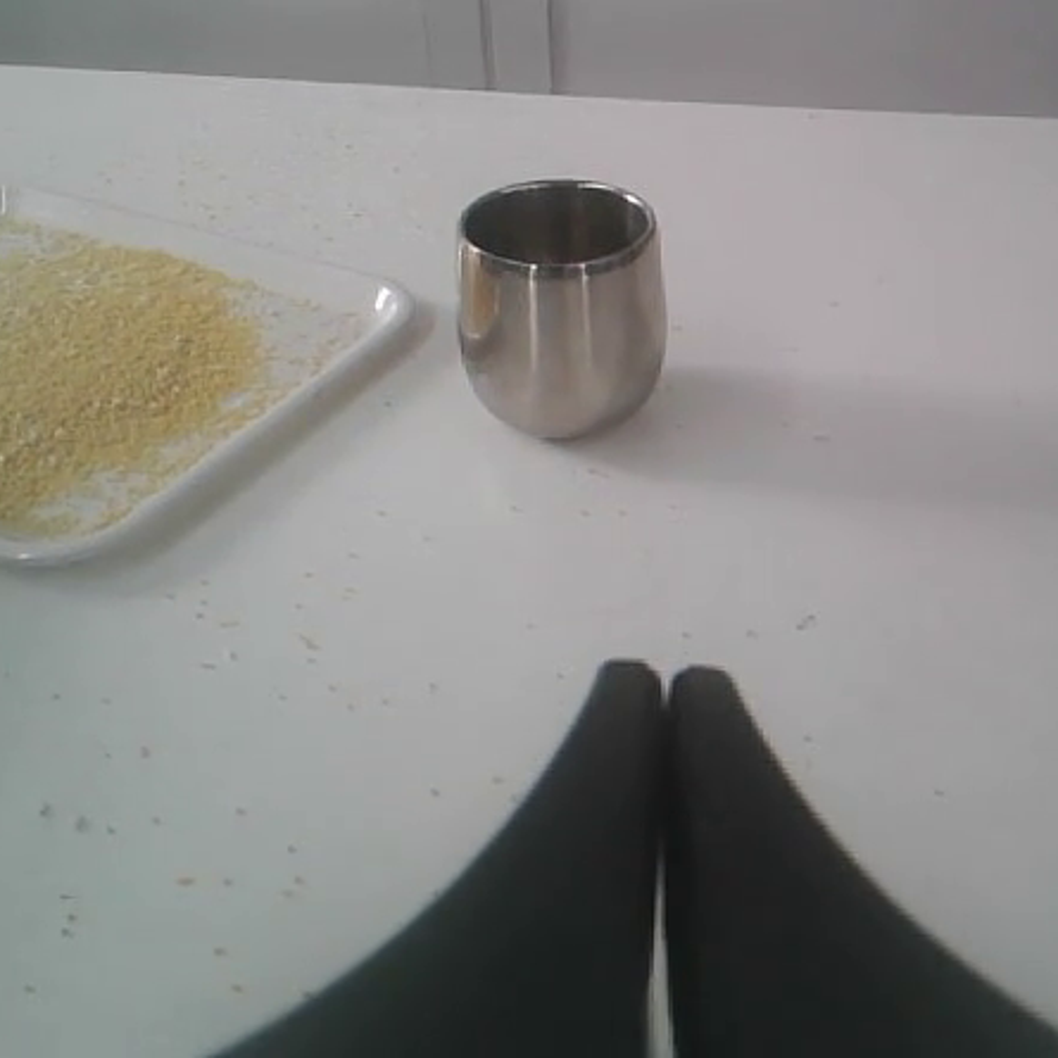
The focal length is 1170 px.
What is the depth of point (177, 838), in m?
0.315
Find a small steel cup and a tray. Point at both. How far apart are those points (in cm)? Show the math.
Small steel cup: at (538, 310), depth ≈ 41.8 cm
Tray: at (338, 319), depth ≈ 53.1 cm
Gap in the image plane ≈ 10.3 cm
Depth gap = 53.1 − 41.8 = 11.3 cm
Straight-line distance = √(gap in the image plane² + depth gap²) = √(10.3² + 11.3²) = 15.3 cm
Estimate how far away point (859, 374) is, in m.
0.502
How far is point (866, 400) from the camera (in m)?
0.485
